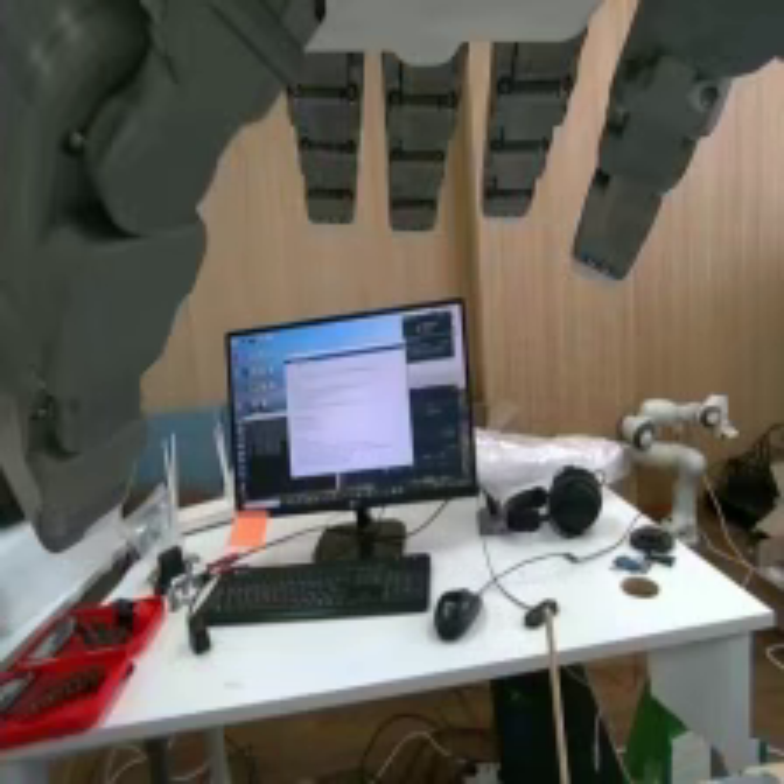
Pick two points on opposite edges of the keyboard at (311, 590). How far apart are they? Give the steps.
Actual span ≈ 42.3 cm
Endpoints: (210, 597), (427, 584)
Span in pixels = √((427 - 210)² + (597 - 584)²) = 217 px
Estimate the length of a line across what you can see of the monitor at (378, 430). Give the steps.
Actual span ≈ 53.4 cm
Endpoints: (232, 442), (469, 424)
Span in pixels = √((469 - 232)² + (442 - 424)²) = 238 px
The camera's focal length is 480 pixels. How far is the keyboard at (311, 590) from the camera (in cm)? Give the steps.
Distance from the camera = focal length · actual span / span in pixels = 480 · 42.3 / 217 = 93.6 cm
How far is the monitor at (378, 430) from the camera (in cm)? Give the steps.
Distance from the camera = focal length · actual span / span in pixels = 480 · 53.4 / 238 = 107.7 cm
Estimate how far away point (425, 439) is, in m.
1.043
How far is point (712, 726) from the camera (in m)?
0.740
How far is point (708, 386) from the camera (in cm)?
277.0
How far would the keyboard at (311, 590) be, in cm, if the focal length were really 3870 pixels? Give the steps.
Distance from the camera = focal length · actual span / span in pixels = 3870 · 42.3 / 217 = 754.4 cm
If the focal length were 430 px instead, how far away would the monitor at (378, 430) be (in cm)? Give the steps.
Distance from the camera = focal length · actual span / span in pixels = 430 · 53.4 / 238 = 96.5 cm
